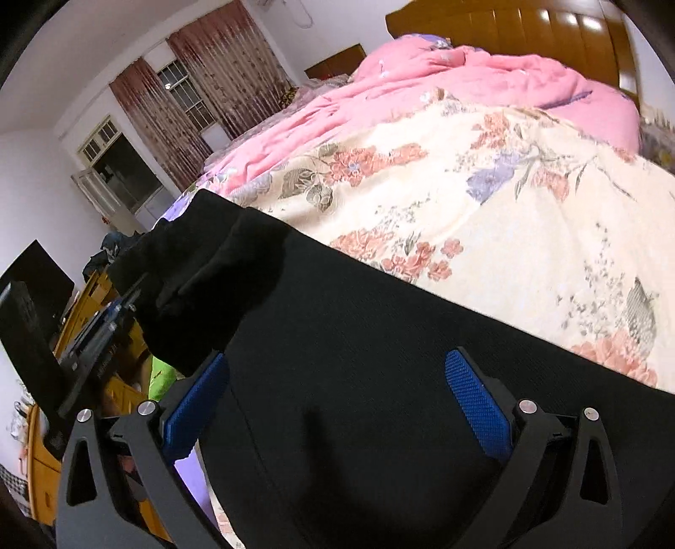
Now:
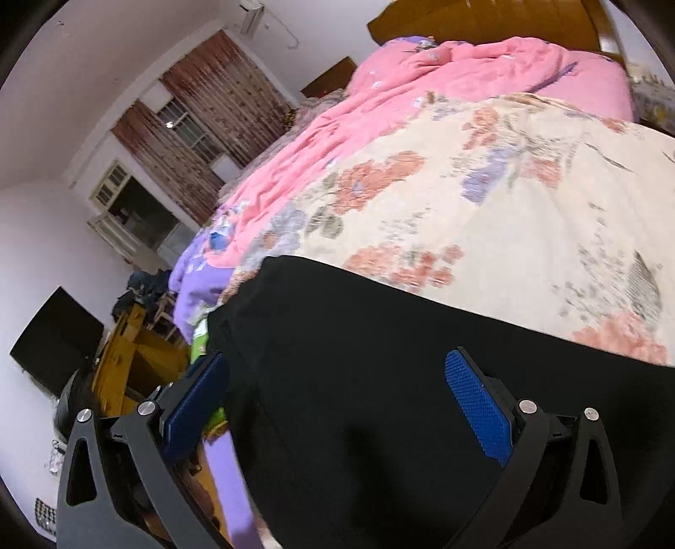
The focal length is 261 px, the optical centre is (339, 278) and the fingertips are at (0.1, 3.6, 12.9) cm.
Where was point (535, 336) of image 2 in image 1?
[536, 342]
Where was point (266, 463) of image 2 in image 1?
[229, 446]
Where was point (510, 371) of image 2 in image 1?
[508, 374]
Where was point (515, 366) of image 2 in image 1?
[515, 374]
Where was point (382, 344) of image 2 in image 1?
[369, 333]
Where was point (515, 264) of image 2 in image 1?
[518, 268]
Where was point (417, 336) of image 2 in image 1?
[410, 329]
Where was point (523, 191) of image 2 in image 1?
[531, 198]
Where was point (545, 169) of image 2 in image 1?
[554, 181]
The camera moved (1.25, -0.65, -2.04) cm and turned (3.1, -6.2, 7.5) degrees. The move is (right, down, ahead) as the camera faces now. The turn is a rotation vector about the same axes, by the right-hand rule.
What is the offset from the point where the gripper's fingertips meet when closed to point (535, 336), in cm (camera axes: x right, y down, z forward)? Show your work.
In image 1: (536, 342)
Lens distortion: too large to triangulate
Depth ≈ 11.6 cm
Right of the camera ≈ 11.3 cm
Down from the camera ≈ 3.4 cm
From the fingertips = (right, down, depth) − fingertips = (11.3, 3.4, 11.6) − (0.1, 3.6, 12.9) = (11.2, -0.2, -1.3) cm
Would closing now pinch that exact spot? no
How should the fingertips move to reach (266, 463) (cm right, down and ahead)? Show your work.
In image 1: (229, 446)
Lens distortion: too large to triangulate
Depth ≈ 16.4 cm
Right of the camera ≈ -5.8 cm
Down from the camera ≈ 14.8 cm
From the fingertips = (right, down, depth) − fingertips = (-5.8, 14.8, 16.4) − (0.1, 3.6, 12.9) = (-5.9, 11.2, 3.5) cm
Would closing now pinch that exact spot? no
